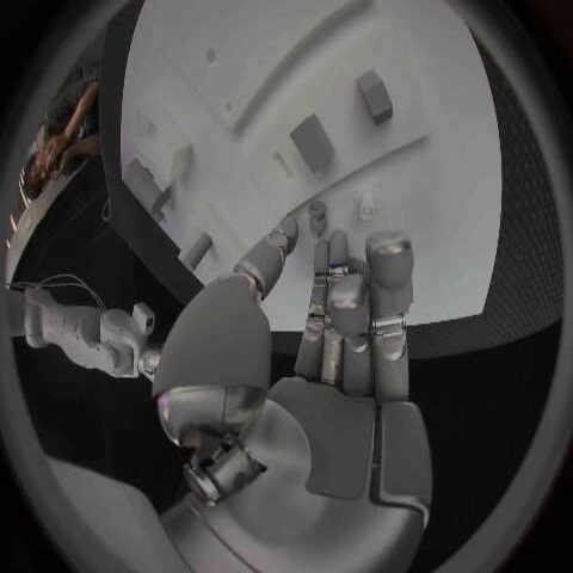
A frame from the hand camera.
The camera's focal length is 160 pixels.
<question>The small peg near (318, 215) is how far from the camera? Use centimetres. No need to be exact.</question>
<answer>11 centimetres</answer>
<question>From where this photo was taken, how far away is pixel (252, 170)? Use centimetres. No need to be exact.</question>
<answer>11 centimetres</answer>
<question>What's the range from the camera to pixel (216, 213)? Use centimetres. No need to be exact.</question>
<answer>16 centimetres</answer>
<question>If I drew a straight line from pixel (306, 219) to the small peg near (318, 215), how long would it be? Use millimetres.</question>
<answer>25 millimetres</answer>
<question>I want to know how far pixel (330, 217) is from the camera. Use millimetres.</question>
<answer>124 millimetres</answer>
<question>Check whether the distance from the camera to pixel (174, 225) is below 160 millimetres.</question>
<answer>nope</answer>
